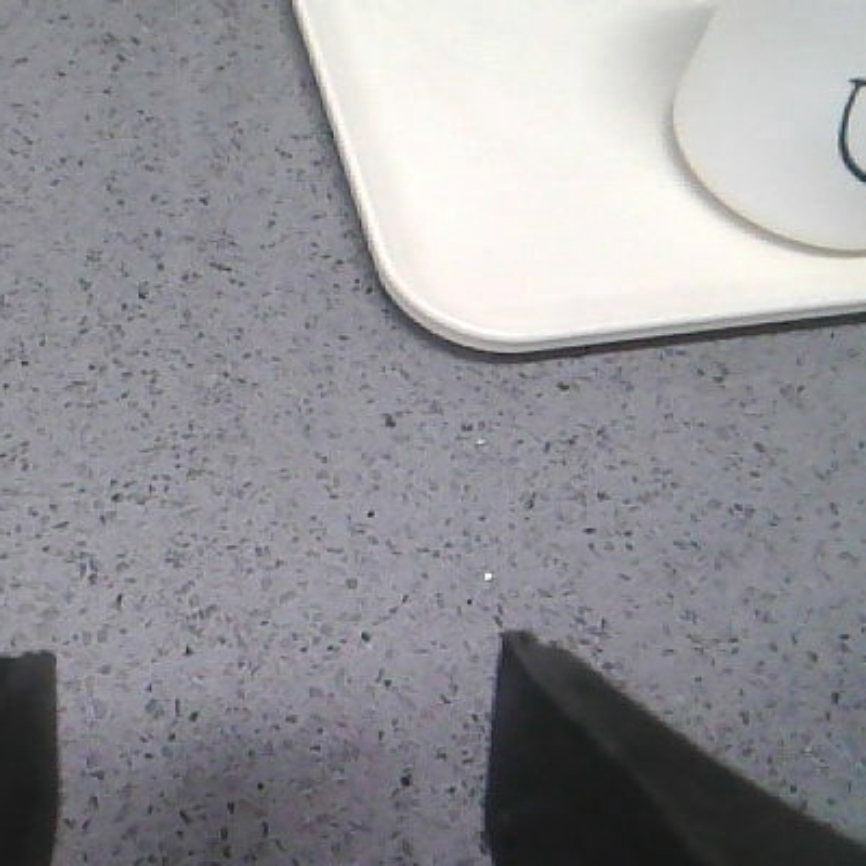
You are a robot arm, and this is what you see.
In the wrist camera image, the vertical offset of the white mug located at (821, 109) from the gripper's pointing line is 6.3 cm up.
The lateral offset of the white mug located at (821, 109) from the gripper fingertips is 14.7 cm right.
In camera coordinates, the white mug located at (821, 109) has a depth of 28.5 cm.
